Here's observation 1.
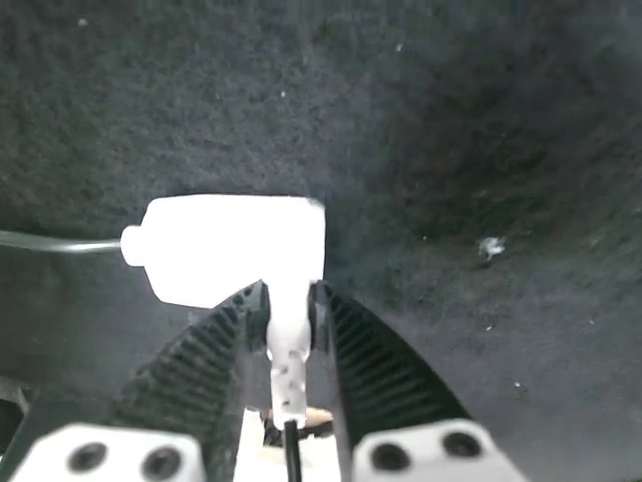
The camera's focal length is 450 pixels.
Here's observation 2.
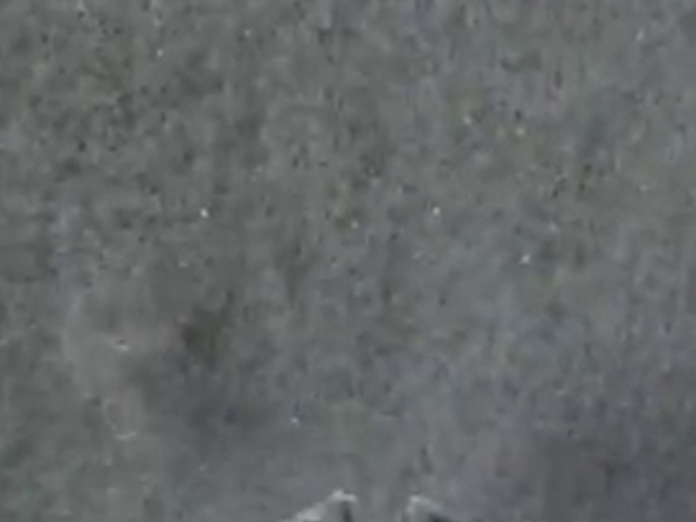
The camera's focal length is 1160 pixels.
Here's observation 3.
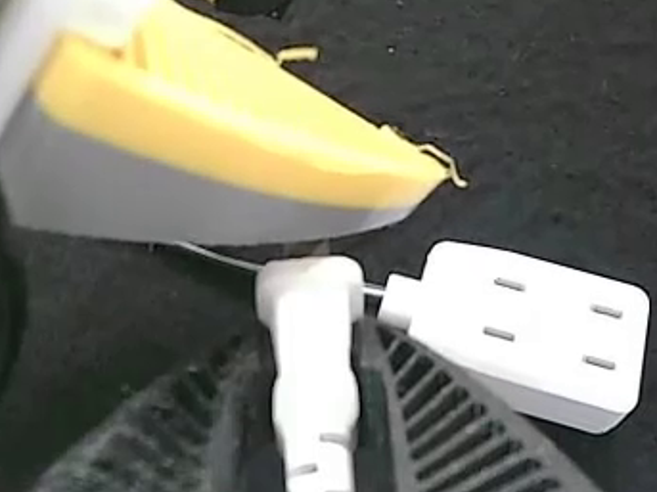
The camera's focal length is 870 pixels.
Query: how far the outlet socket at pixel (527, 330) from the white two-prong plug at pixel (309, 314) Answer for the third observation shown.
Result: 78 millimetres
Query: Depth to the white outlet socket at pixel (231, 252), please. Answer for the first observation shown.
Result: 127 millimetres
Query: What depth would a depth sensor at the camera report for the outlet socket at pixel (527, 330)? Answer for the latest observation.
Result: 180 millimetres
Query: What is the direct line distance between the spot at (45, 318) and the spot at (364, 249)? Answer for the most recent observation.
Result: 73 millimetres
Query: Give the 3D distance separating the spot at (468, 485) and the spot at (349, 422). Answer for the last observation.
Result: 22 millimetres
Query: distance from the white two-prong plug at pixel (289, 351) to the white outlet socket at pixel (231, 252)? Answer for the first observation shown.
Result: 32 millimetres
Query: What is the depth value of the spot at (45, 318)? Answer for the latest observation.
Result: 195 millimetres
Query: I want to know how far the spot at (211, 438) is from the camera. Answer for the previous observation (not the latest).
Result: 156 millimetres
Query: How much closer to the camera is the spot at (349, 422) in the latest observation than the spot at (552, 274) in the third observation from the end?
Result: 24 millimetres
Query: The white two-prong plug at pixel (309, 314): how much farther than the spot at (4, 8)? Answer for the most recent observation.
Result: 38 millimetres
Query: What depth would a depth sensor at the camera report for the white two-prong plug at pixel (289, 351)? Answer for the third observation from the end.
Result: 125 millimetres
